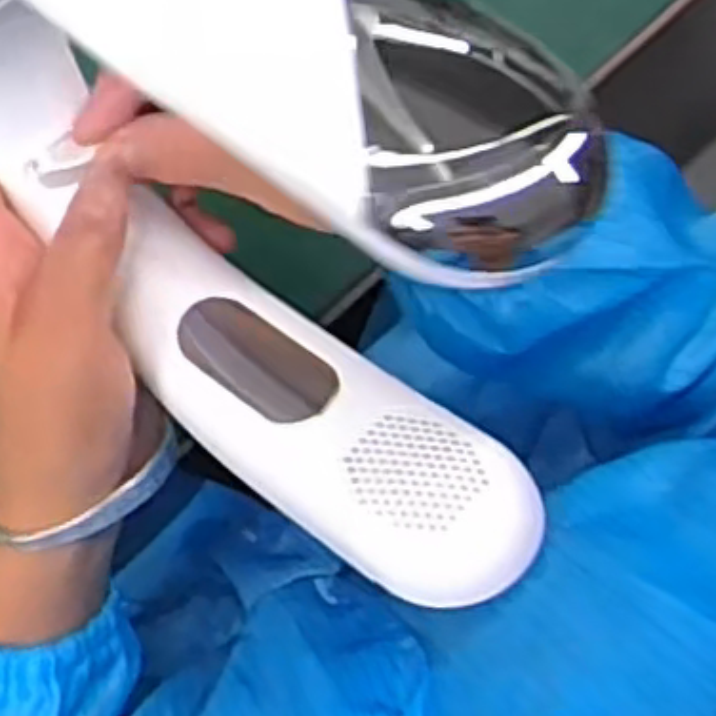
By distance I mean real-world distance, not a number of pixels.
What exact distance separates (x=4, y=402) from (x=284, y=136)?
17.7 centimetres

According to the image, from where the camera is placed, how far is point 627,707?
1.052 feet

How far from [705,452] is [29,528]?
8.45 inches

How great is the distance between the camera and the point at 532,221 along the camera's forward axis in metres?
0.225

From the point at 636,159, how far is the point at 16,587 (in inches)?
9.57

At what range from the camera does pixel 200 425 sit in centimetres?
37.1

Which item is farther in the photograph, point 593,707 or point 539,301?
point 539,301

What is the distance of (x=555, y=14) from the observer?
0.632 m

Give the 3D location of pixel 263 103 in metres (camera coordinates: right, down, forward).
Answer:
(-0.018, -0.048, 0.229)

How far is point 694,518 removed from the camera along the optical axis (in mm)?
366

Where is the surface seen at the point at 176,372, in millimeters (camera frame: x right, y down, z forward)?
(-56, 4, 374)

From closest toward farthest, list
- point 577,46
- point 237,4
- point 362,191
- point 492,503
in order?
point 362,191 → point 237,4 → point 492,503 → point 577,46

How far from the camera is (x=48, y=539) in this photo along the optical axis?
384 millimetres

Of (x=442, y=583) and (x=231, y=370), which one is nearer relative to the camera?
(x=442, y=583)

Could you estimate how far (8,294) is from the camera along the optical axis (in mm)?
366

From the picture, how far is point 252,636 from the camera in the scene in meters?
0.439

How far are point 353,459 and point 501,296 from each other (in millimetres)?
89

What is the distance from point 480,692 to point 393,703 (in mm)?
26

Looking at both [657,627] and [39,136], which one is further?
[39,136]

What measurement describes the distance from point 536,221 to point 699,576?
15.7cm

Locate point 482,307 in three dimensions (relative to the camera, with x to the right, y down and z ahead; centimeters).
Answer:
(4.1, -1.7, 40.5)

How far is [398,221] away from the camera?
0.220 m

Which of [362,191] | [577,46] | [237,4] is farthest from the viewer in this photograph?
[577,46]
